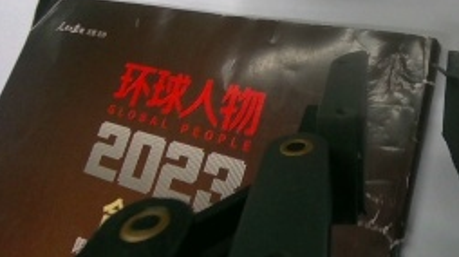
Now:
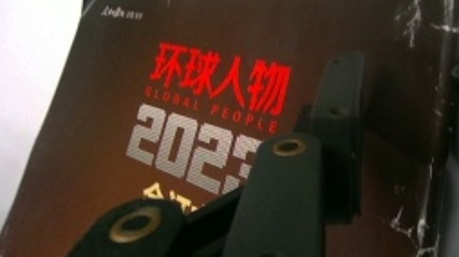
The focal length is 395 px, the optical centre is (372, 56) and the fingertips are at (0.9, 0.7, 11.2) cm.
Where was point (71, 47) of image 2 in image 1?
[17, 61]
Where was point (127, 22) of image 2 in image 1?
[87, 39]
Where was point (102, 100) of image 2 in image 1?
[55, 118]
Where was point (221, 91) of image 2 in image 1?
[192, 111]
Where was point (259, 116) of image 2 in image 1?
[232, 136]
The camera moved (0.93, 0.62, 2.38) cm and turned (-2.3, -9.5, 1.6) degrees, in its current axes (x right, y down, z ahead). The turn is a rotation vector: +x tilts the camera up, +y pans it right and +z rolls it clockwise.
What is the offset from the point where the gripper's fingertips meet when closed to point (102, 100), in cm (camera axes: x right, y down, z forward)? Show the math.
Same point in image 1: (55, 118)
Lens distortion: small
Corrected for the turn = (55, 118) rotated by (2.3, 9.5, -1.6) degrees = (153, 103)
Disparity in x = 153 - 102 = 51 px
Pixels from centre = 153 - 372 = -219 px
Depth = (focal length · move right - pixels from centre · move ahead) / disparity = (395 · 0.93 - (-219) · 2.38) / 51 = (367.35 - (-521.22)) / 51 = 888.57 / 51 = 17.4 cm
Right of the camera = (x - centre x) · depth / focal length = (102 - 372) · 17.4 / 395 = -11.9 cm
Down from the camera = (y - centre y) · depth / focal length = (100 - 56) · 17.4 / 395 = 1.9 cm
From the fingertips = (right, down, depth) - fingertips = (-11.9, 1.9, 17.4) - (0.9, 0.7, 11.2) = (-12.8, 1.2, 6.2) cm
Between the fingers? no
